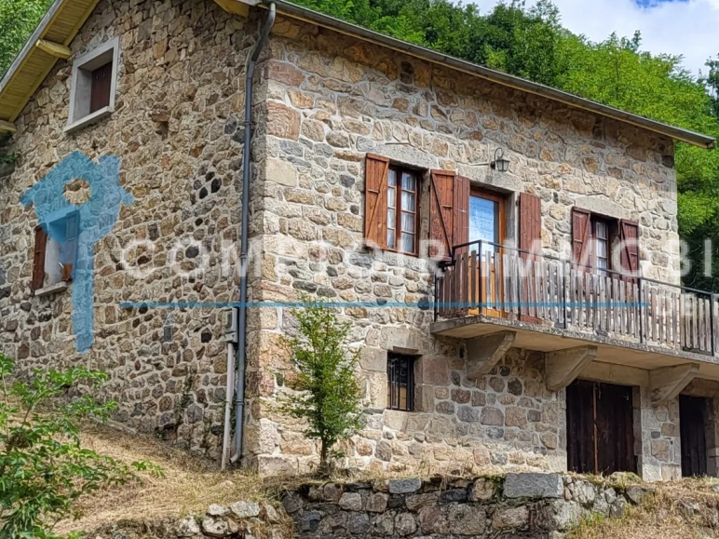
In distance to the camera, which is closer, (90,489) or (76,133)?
(90,489)

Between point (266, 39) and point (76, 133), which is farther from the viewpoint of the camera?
point (76, 133)

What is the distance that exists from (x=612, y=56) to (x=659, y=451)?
15.6 metres

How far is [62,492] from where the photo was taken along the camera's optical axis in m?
10.5

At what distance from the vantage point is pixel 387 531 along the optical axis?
1046cm

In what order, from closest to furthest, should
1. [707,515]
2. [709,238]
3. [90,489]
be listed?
1. [90,489]
2. [707,515]
3. [709,238]

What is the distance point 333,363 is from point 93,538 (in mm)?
2859

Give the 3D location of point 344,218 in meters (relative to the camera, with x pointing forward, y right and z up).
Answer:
(13.27, -0.18, 0.60)

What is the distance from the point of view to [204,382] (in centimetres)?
1303

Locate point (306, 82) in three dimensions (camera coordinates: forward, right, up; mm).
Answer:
(13278, -611, 2180)

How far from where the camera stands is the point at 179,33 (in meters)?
14.8

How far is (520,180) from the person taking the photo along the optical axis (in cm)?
1493

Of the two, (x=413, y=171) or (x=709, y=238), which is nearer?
(x=413, y=171)

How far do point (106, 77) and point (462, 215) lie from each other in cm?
580

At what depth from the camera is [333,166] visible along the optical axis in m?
13.3

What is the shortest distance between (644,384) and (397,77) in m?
5.48

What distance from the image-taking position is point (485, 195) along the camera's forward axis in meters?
14.7

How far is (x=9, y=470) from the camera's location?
7539mm

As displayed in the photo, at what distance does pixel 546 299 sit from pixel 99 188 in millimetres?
6326

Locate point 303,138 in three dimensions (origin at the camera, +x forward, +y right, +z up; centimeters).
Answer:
(1316, -65, 152)

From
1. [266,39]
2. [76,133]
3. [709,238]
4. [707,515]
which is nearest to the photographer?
[707,515]

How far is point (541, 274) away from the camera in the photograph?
45.3 feet

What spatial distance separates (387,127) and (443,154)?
889mm
